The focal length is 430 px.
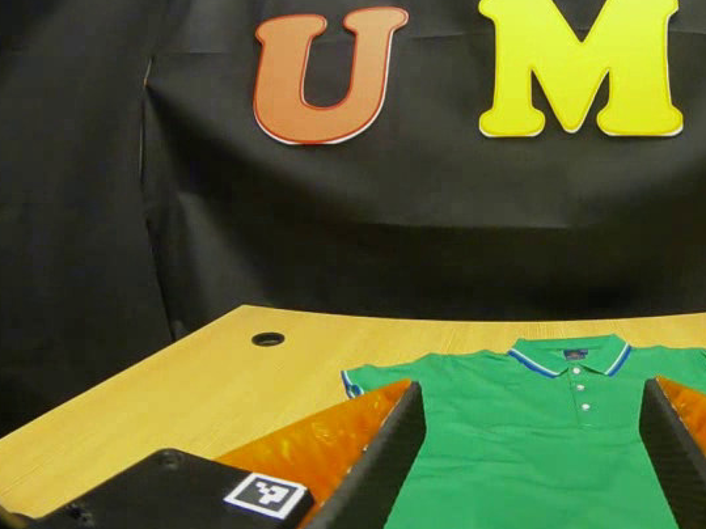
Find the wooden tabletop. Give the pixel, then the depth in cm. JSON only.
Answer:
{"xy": [232, 376], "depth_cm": 56.3}

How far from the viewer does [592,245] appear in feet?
1.910

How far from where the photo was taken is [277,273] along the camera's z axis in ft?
2.782

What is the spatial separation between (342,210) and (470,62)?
36.2 cm

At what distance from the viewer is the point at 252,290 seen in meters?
0.879

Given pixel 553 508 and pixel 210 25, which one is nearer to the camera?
pixel 553 508

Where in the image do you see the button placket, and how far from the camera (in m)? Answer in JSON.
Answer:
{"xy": [579, 396], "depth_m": 0.404}

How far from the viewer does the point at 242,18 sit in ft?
2.380

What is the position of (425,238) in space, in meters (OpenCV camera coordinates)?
(0.122, -0.049, 0.702)

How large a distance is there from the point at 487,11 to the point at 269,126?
45.7 centimetres

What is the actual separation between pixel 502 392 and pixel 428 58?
594mm

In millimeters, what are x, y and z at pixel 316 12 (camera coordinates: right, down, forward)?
(-123, -519, 680)

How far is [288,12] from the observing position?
2.294 ft

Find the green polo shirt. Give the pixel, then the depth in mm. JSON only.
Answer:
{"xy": [546, 481], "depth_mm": 304}

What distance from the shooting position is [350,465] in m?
0.107

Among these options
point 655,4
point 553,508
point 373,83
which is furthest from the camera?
point 373,83

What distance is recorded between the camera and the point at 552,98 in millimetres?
545

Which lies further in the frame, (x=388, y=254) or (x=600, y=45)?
(x=388, y=254)

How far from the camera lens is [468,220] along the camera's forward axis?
0.660 m

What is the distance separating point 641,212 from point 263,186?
2.203ft
